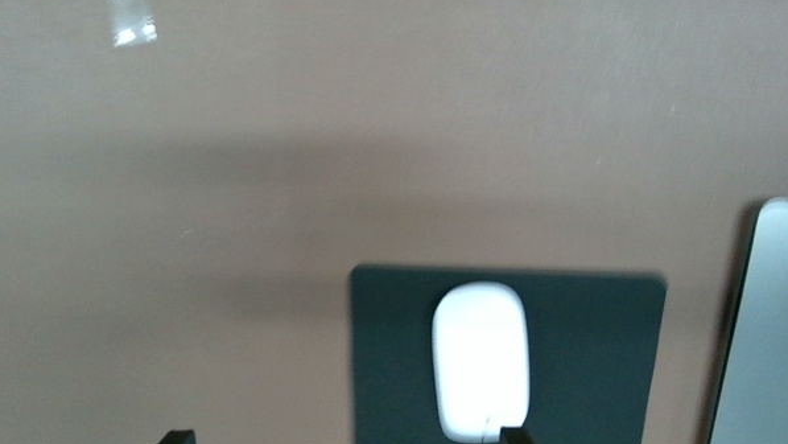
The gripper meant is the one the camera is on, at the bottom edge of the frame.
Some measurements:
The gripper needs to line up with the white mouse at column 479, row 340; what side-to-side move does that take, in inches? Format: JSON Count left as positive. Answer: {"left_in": -2.9}
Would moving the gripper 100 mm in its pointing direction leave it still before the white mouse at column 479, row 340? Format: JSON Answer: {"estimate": true}
